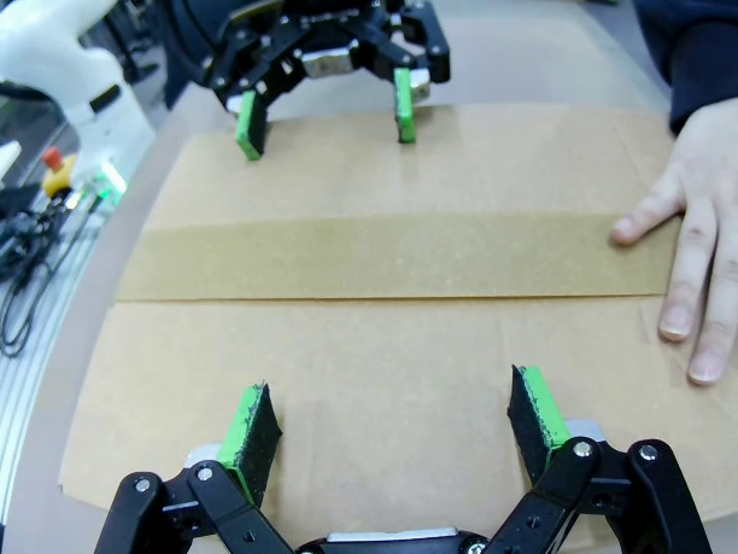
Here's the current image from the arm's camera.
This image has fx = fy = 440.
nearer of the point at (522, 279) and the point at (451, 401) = The point at (451, 401)
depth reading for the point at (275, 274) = 0.20 m
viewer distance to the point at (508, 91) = 0.45 m
